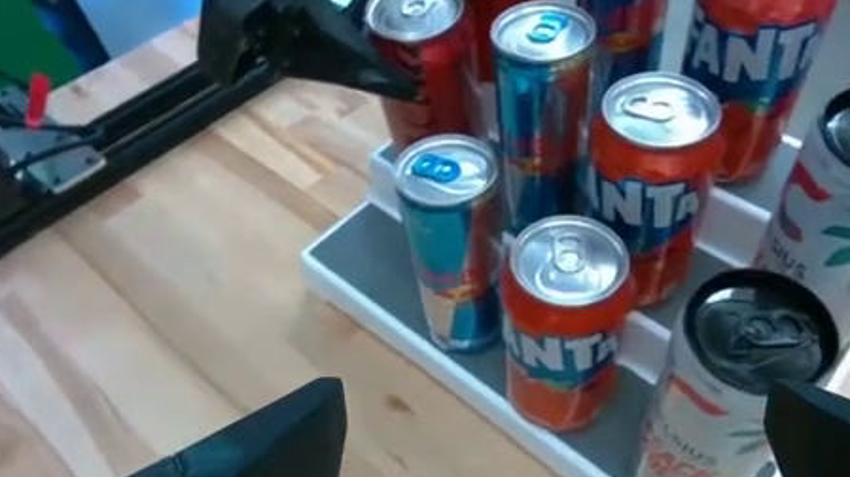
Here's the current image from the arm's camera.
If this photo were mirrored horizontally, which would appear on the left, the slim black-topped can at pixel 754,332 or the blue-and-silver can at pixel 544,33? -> The slim black-topped can
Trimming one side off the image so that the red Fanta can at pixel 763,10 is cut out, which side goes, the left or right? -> Right
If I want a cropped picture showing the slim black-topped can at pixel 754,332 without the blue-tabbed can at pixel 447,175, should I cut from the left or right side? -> Left
